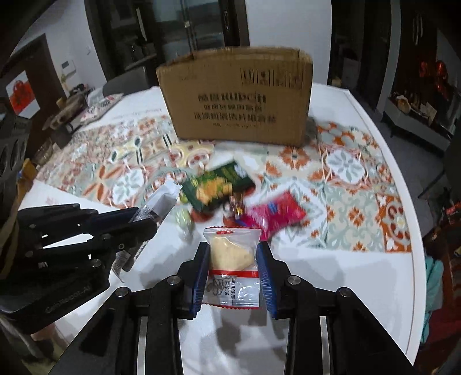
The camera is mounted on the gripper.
Towing the pink packet @ 274,213 and the yellow pastry away from the lens together, is the pink packet @ 274,213 the trailing one?
no

Of the statements the yellow pastry is nearer or the small foil candy @ 236,206 is nearer, regarding closeness to the lens, which one is an error?
the small foil candy is nearer

